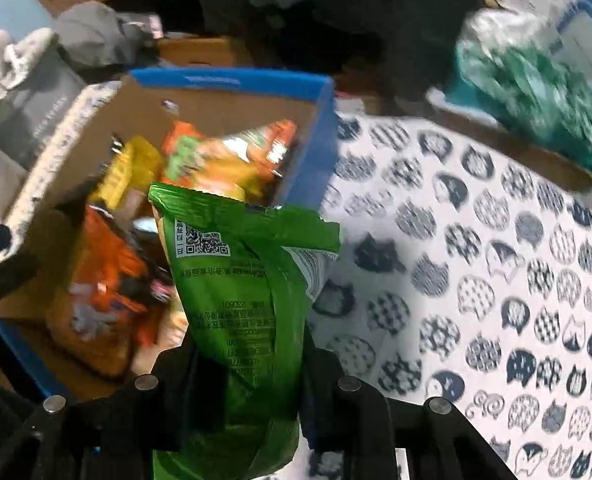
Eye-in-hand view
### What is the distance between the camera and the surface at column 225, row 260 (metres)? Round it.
0.09 m

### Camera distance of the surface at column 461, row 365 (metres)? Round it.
0.23 m

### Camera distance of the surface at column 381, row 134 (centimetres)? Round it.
30 cm

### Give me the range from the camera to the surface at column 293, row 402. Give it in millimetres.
89 mm

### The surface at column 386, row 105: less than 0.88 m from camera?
yes

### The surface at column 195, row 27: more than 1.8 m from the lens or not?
no

